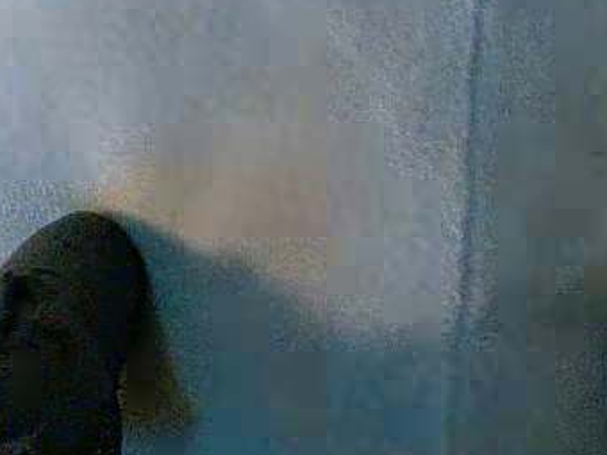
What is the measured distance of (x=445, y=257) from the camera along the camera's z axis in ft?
0.244

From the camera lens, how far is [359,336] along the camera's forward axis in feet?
0.260

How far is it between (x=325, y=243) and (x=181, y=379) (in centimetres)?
2.7

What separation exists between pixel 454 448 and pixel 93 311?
4.2 cm

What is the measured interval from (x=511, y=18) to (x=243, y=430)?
56 millimetres

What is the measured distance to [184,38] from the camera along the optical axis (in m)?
0.089

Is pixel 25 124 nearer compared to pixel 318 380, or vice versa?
pixel 318 380

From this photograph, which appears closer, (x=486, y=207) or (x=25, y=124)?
(x=486, y=207)

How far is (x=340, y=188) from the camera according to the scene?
79 millimetres

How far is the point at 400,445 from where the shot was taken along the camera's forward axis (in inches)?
3.08

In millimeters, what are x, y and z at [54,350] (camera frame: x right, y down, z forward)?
(-25, 12, 73)

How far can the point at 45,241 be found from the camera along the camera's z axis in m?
0.084

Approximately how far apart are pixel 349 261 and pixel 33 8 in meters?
0.059

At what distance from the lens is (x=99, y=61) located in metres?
0.096

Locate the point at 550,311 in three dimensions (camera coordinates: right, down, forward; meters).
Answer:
(0.028, 0.010, 0.081)

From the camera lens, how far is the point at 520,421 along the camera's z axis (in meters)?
0.080

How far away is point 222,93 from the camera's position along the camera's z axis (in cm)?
8.6

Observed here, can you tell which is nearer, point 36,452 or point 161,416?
point 36,452

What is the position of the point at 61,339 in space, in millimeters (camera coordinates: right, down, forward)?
(-24, 11, 74)

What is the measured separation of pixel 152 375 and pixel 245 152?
32mm

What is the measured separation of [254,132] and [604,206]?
0.139 feet
